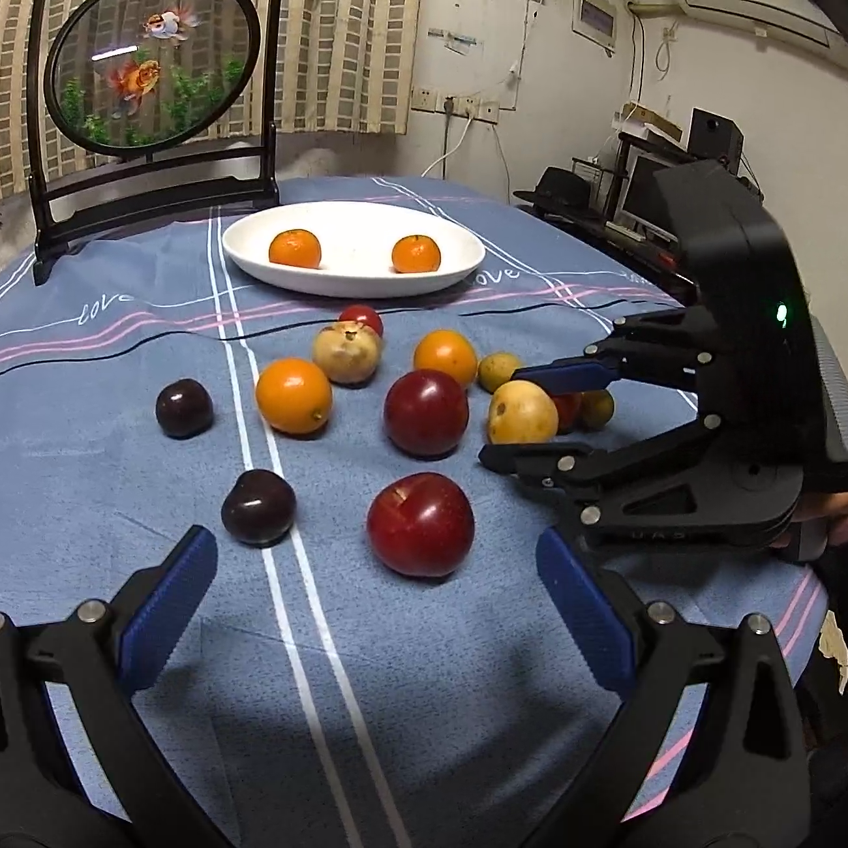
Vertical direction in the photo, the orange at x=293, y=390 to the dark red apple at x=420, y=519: down.
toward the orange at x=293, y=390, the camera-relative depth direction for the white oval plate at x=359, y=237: closer
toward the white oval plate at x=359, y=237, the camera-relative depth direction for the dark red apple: farther
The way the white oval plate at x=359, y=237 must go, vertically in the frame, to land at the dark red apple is down.
